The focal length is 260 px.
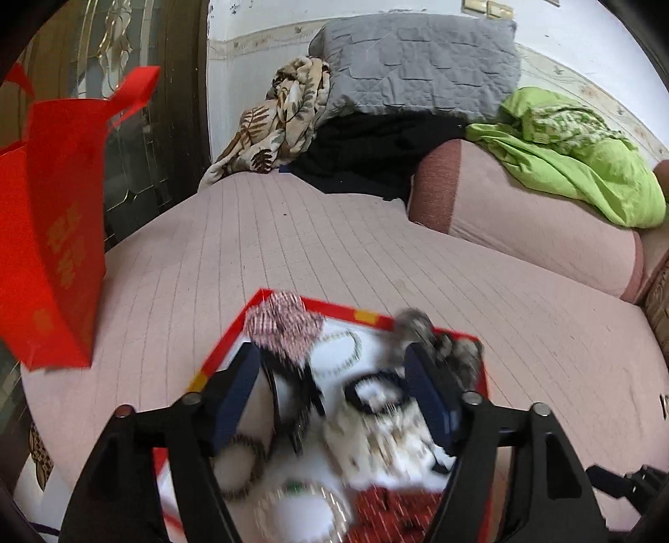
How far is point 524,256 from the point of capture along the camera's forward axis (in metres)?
0.485

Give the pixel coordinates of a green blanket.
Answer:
(577,167)

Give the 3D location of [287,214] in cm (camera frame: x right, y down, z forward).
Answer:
(-9.1, -13.0, 50.2)

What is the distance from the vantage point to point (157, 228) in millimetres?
465

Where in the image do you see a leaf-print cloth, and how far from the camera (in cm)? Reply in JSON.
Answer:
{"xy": [284, 113], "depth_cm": 57.9}

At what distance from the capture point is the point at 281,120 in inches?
23.48

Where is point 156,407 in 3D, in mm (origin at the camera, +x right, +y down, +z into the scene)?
(-174, 126, 186)

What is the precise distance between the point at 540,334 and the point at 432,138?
49.2cm

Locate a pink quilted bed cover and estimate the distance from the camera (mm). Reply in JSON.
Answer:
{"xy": [335, 234], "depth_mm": 459}

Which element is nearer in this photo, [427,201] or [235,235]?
[235,235]

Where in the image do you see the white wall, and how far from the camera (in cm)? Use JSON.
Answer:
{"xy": [234, 84], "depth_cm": 77.8}

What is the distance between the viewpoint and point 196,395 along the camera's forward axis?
77 millimetres

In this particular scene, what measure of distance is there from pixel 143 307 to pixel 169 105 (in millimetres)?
869

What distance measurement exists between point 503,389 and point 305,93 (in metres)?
0.765

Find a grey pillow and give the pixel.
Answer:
[418, 63]

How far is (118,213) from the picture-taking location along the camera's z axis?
0.637m

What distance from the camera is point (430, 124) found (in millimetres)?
528

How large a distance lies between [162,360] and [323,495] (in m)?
0.216

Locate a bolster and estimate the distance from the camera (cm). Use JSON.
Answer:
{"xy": [523, 222], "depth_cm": 45.5}

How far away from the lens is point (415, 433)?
164 mm

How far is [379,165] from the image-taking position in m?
0.577

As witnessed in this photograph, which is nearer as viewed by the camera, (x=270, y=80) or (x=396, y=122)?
(x=396, y=122)
